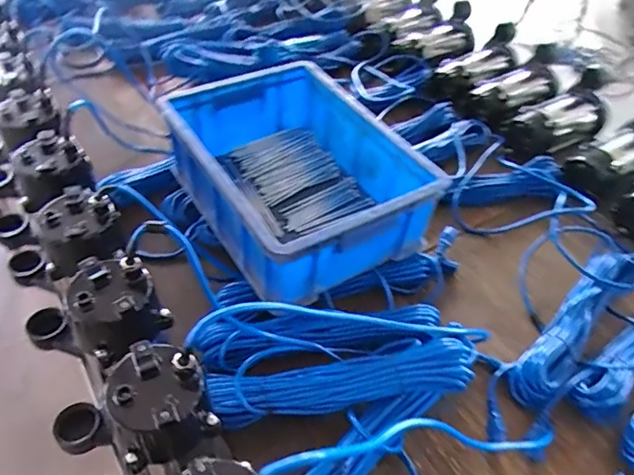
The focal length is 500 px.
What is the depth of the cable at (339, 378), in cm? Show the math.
Endpoints: (211, 403), (470, 362)
Real size: about 33.7 cm
Apparent size = sqrt((470 - 211)^2 + (403 - 362)^2) = 262 px
Depth = focal length * real size / apparent size = 500 * 33.7 / 262 = 64.3 cm
